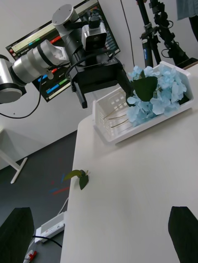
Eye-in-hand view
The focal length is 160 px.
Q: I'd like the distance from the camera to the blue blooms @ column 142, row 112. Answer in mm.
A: 569 mm
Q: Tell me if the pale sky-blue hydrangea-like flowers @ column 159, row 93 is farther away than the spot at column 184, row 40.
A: no
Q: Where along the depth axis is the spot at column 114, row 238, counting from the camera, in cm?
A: 36.9 cm
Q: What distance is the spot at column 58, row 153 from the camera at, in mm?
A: 2549 mm
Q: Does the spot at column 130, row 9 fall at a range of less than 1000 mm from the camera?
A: no
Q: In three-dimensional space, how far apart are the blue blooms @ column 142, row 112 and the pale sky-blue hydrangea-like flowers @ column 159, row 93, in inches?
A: 3.4 in
